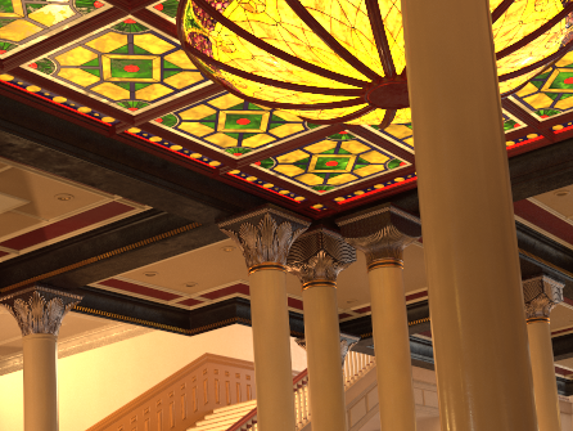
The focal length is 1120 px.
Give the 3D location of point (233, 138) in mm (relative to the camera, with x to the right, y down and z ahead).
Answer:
(-449, -659, 10219)

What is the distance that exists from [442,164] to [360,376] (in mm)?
16010

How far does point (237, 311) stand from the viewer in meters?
14.9

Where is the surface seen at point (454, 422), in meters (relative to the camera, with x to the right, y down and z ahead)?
(0.58, 0.71, 3.80)

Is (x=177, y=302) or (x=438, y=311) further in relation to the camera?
(x=177, y=302)

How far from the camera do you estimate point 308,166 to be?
10886 mm

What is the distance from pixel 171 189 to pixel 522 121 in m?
3.21

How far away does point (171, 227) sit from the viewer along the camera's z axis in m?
11.7

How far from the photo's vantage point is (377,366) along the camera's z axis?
1090cm

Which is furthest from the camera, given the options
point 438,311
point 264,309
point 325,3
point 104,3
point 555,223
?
point 555,223

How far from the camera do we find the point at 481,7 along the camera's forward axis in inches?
171

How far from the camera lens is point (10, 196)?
11.3 metres

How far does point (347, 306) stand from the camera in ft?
51.2

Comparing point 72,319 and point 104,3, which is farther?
point 72,319

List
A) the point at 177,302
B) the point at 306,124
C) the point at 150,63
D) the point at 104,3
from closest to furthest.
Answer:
the point at 104,3 → the point at 150,63 → the point at 306,124 → the point at 177,302

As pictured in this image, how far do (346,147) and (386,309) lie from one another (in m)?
1.66

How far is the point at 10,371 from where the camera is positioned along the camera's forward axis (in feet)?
57.1

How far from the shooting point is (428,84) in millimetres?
4229

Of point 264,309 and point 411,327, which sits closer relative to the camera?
point 264,309

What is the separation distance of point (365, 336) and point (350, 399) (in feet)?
11.3

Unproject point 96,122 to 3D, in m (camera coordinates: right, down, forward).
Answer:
(-1.52, -0.73, 9.82)

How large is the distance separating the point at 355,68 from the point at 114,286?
271 inches

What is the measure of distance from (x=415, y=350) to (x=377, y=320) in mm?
6754
